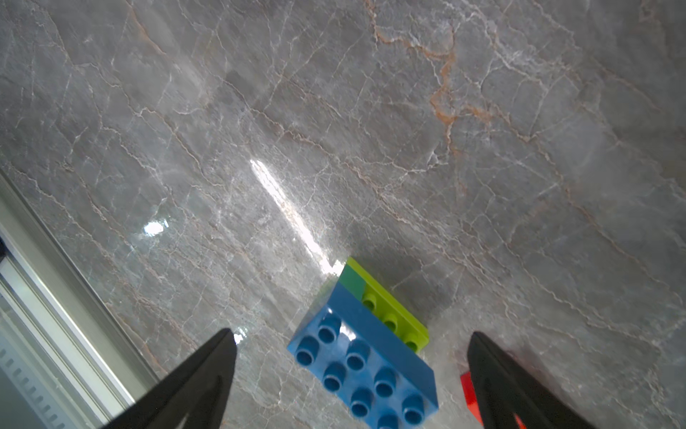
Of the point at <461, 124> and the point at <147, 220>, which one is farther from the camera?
the point at <147, 220>
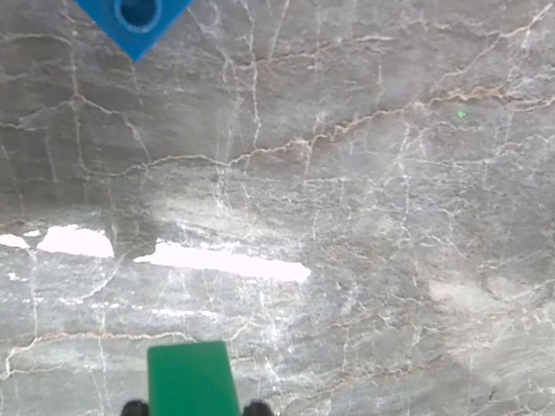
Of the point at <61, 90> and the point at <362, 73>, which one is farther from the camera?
the point at <362, 73>
